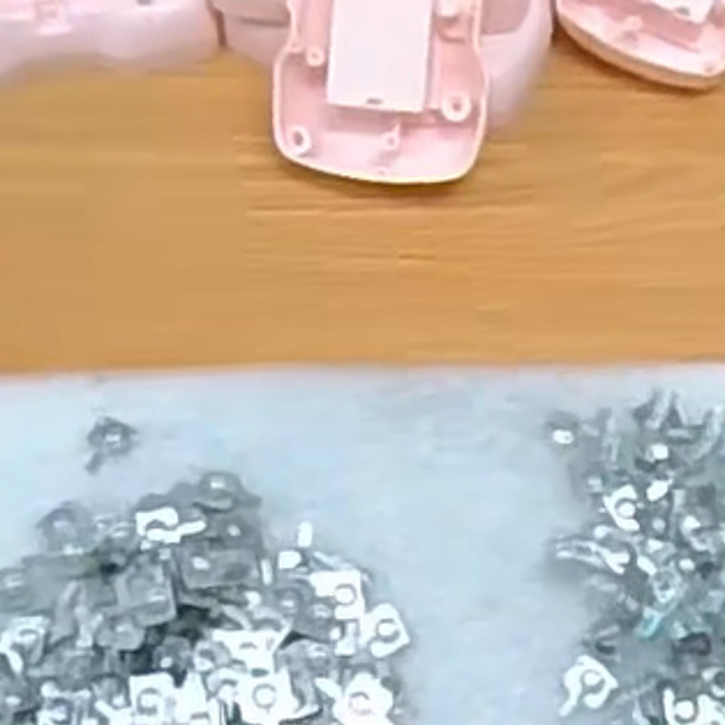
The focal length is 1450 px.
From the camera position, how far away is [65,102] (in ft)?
1.306

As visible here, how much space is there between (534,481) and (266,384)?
6.8 cm

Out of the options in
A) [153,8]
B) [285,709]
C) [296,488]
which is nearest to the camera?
[285,709]

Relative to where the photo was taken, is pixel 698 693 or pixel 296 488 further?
pixel 296 488

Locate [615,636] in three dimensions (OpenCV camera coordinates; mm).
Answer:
(54, 58, 304)

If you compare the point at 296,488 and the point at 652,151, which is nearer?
the point at 296,488

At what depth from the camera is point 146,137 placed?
15.56 inches

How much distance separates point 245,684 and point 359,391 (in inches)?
3.21

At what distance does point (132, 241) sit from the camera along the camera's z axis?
1.261 ft

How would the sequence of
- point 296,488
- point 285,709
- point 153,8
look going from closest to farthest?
point 285,709 < point 296,488 < point 153,8

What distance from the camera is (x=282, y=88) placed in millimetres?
385

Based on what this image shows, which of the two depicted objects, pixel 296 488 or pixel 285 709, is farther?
pixel 296 488

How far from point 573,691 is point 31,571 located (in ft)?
0.383

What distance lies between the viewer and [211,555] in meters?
0.311

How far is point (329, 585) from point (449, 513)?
33mm

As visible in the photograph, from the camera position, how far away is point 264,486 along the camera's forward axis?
325 mm

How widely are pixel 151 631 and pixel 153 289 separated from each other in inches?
4.35

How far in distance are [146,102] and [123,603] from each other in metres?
0.152

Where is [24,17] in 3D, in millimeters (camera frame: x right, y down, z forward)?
(-87, -89, 398)

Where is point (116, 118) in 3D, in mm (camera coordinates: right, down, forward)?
(-64, -63, 397)

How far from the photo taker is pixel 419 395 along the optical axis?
34.4cm

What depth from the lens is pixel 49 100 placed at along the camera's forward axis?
0.398 m

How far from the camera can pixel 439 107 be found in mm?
379
